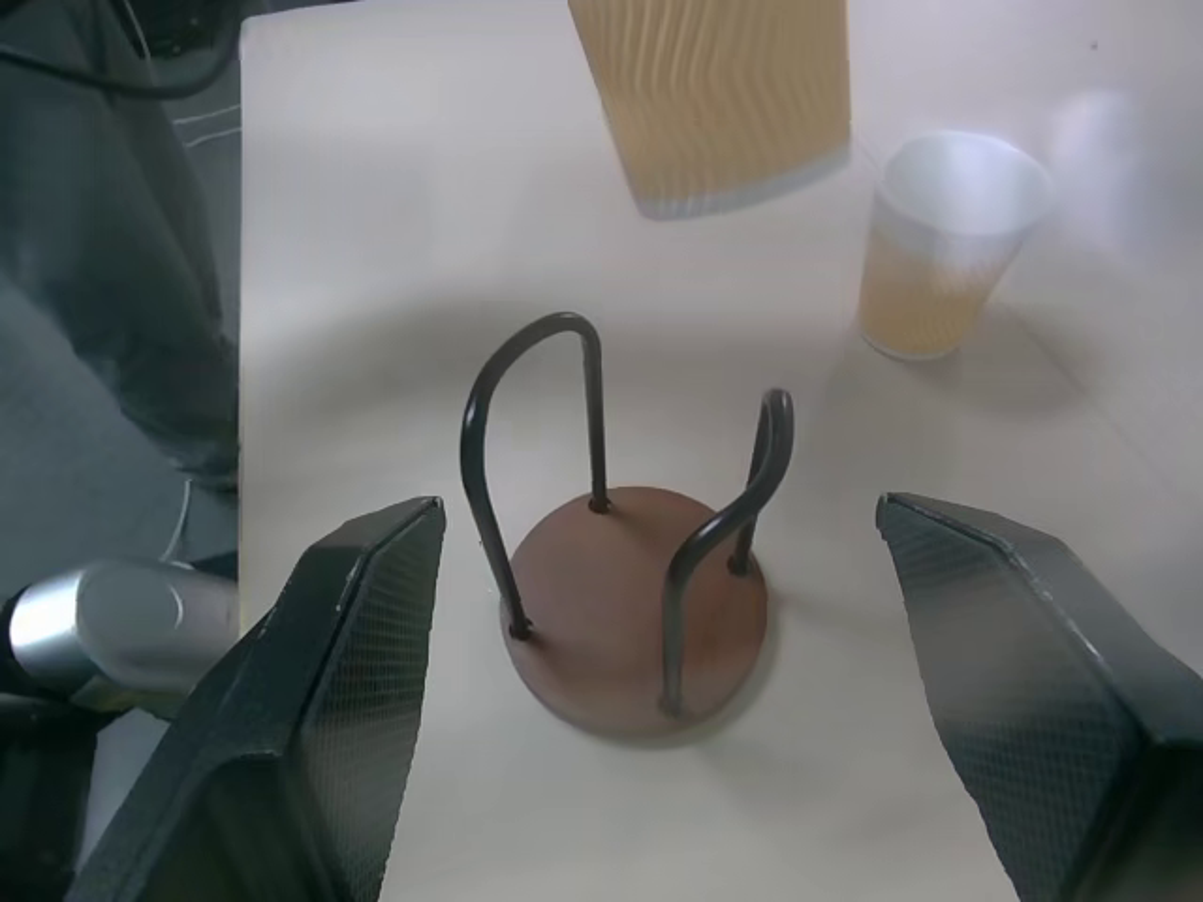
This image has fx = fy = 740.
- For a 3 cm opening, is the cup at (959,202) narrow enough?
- no
